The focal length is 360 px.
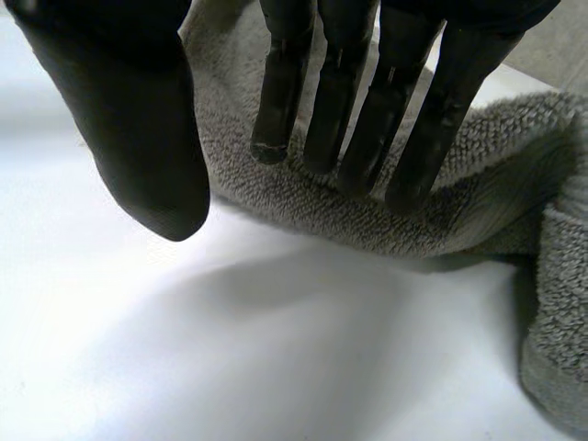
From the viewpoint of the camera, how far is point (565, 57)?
59.6 cm

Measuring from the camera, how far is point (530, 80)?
616mm
